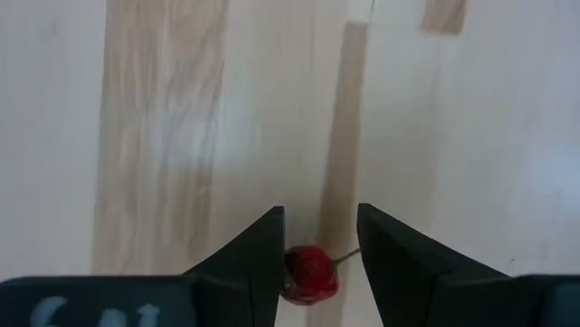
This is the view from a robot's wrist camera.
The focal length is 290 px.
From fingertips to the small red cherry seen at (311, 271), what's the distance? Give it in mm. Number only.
19
